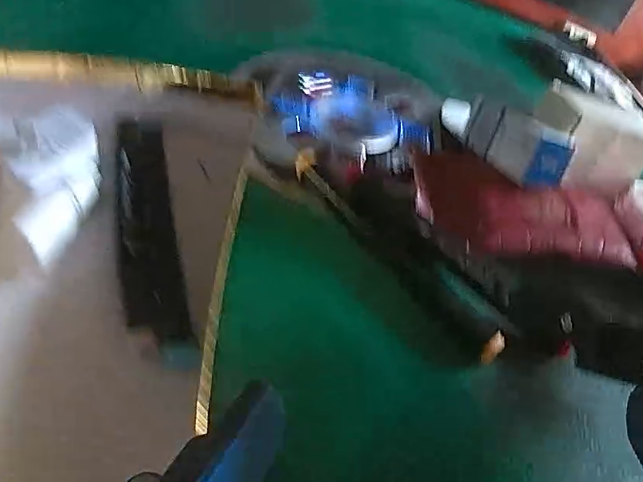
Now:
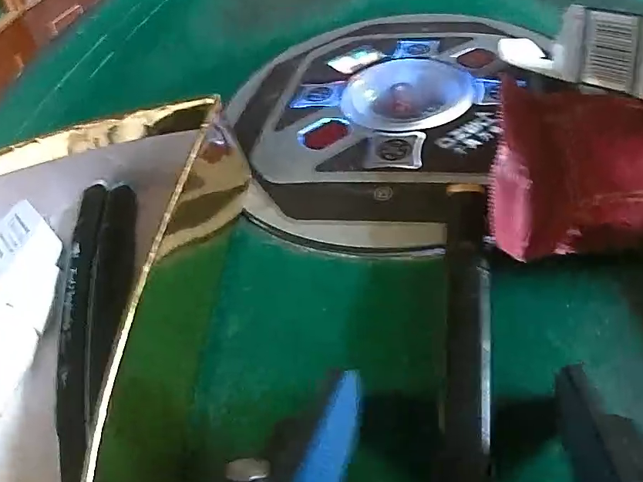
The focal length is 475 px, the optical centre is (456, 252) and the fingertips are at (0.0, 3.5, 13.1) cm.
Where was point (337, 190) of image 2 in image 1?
[311, 175]
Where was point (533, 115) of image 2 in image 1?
[430, 163]
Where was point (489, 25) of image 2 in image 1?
[412, 81]
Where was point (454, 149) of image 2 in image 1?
[385, 170]
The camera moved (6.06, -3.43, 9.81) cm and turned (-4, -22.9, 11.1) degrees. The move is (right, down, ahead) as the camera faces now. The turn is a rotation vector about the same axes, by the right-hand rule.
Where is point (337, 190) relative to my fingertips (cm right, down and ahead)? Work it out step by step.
Same point in image 1: (311, 175)
Lens distortion: small
With the camera's turn undone = (311, 175) rotated by (4, 22.9, -11.1) degrees = (489, 155)
Shift in x = 489 - 337 = 152 px
Pixels from centre = 489 - 456 = 33 px
Depth = (focal length · move right - pixels from centre · move ahead) / shift = (475 · 6.06 - 33 · 9.81) / 152 = (2878.5 - 323.73) / 152 = 2554.77 / 152 = 16.8 cm
Right of the camera = (x - centre x) · depth / focal length = (337 - 456) · 16.8 / 475 = -4.2 cm
Down from the camera = (y - centre y) · depth / focal length = (190 - 252) · 16.8 / 475 = -2.2 cm
Offset = (right, down, depth) - fingertips = (-4.2, -2.2, 16.8) - (0.0, 3.5, 13.1) = (-4.2, -5.7, 3.7) cm
Is that point where the fingertips would close? no
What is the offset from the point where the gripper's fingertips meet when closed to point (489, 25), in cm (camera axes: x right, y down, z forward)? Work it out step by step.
Same point in image 1: (412, 81)
Lens distortion: too large to triangulate
Depth ≈ 26.5 cm
Right of the camera ≈ 2.0 cm
Down from the camera ≈ -13.8 cm
Offset = (right, down, depth) - fingertips = (2.0, -13.8, 26.5) - (0.0, 3.5, 13.1) = (2.0, -17.3, 13.4) cm
Is that point where the fingertips would close? no
